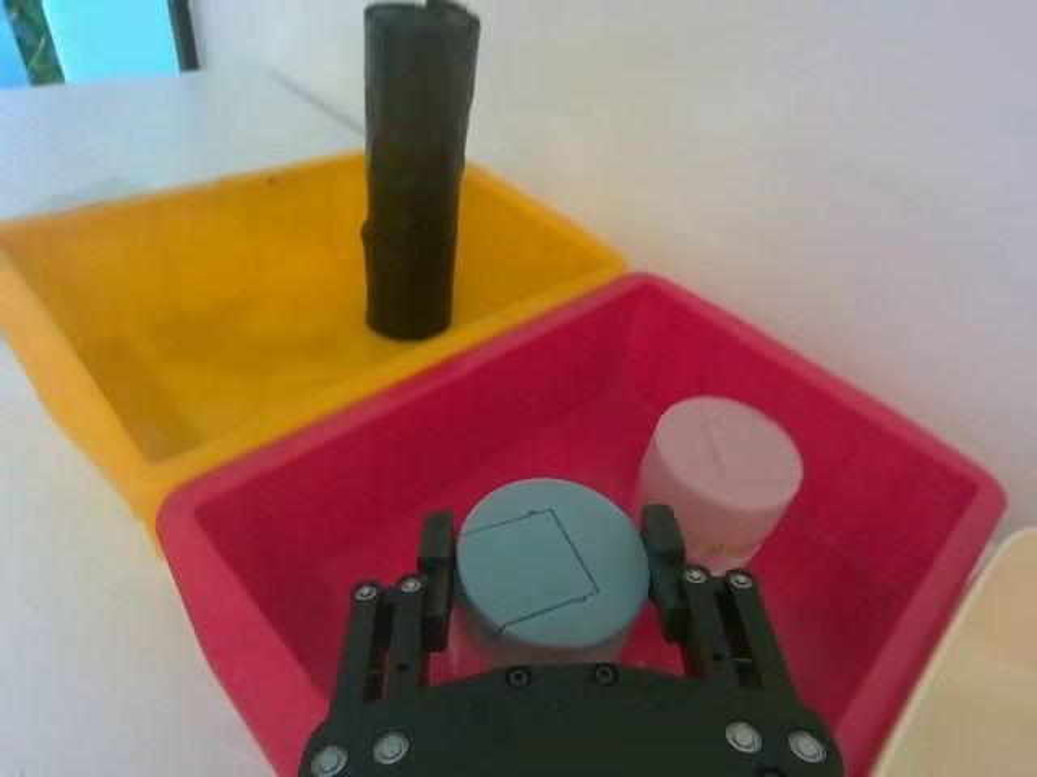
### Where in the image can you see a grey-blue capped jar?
(541, 568)

